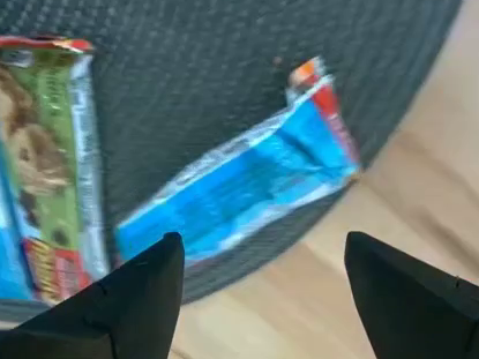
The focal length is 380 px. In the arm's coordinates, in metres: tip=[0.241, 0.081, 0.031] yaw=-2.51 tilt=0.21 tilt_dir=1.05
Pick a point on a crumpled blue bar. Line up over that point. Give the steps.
Crumpled blue bar: at (240, 179)
Spot straight below the gripper: (283, 210)
Gap right in the image ≈ -0.016 m
Gap up in the image ≈ 0.010 m
Image right, in the arm's axes = (cos(yaw), sin(yaw)) = (cos(-2.51), sin(-2.51)) = (-0.807, -0.590)
Image up, in the arm's axes = (-sin(yaw), cos(yaw)) = (0.590, -0.807)
Move = gap right × image right + gap up × image up = -0.016 × (-0.807, -0.590) + 0.010 × (0.590, -0.807) = (0.019, 0.001) m
Target = tip + move = (0.241, 0.081) + (0.019, 0.001) = (0.260, 0.082) m
Distance to move = √(0.019² + 0.001²) = 0.019 m
Lined up to begin with (within 0.02 m)? 0.019 < 0.02, so yes
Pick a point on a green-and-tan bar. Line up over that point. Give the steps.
Green-and-tan bar: at (38, 146)
Spot straight below the gripper: (283, 210)
Gap right in the image ≈ -0.088 m
Gap up in the image ≈ 0.020 m
Image right, in the arm's axes = (cos(yaw), sin(yaw)) = (cos(-2.51), sin(-2.51)) = (-0.807, -0.590)
Image up, in the arm's axes = (-sin(yaw), cos(yaw)) = (0.590, -0.807)
Move = gap right × image right + gap up × image up = -0.088 × (-0.807, -0.590) + 0.020 × (0.590, -0.807) = (0.083, 0.036) m
Target = tip + move = (0.241, 0.081) + (0.083, 0.036) = (0.324, 0.117) m
Distance to move = √(0.083² + 0.036²) = 0.090 m
Lined up to begin with (within 0.02 m)? 0.090 ≥ 0.02, so no
